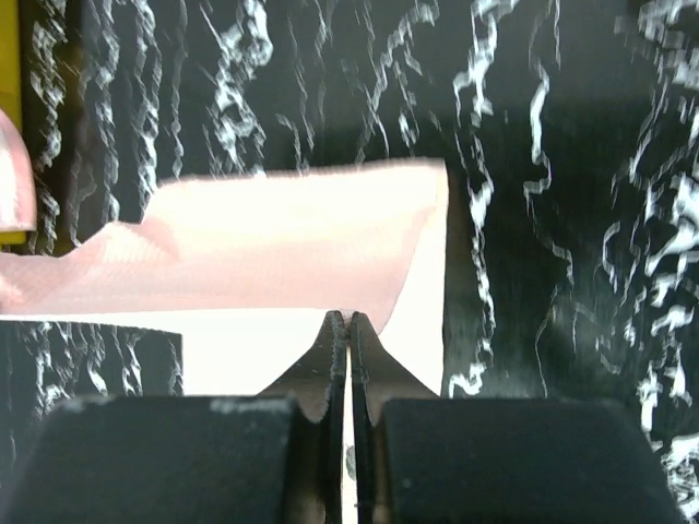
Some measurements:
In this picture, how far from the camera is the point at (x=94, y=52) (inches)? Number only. 17.8
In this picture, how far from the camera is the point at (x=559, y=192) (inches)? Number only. 11.1
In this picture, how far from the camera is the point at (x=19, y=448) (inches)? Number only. 20.5
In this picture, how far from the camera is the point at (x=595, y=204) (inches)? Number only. 10.8
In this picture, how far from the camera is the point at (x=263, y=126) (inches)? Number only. 14.6
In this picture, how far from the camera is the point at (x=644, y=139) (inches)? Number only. 10.3
